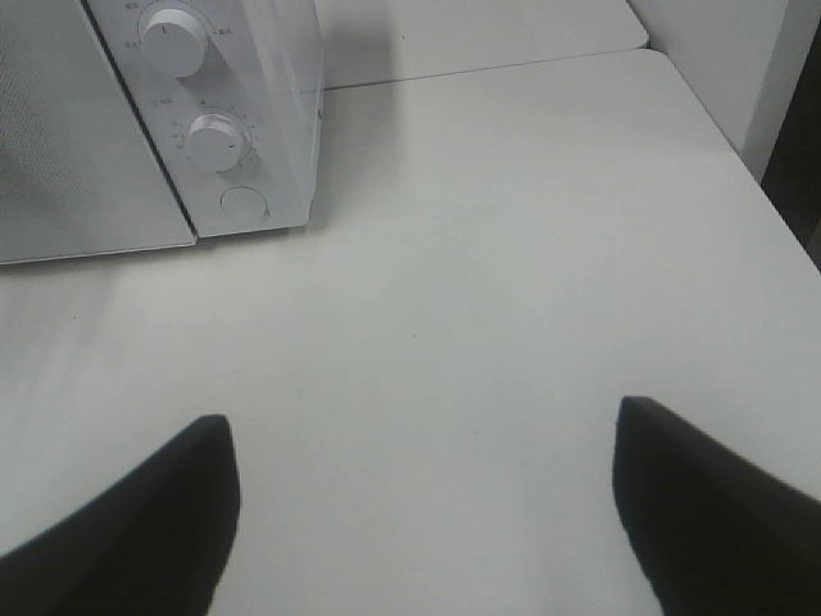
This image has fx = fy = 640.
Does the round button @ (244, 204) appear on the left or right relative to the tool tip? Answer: Left
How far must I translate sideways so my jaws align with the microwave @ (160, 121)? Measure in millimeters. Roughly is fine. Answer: Left by 163mm
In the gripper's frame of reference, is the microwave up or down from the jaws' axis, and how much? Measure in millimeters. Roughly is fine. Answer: Up by 20mm
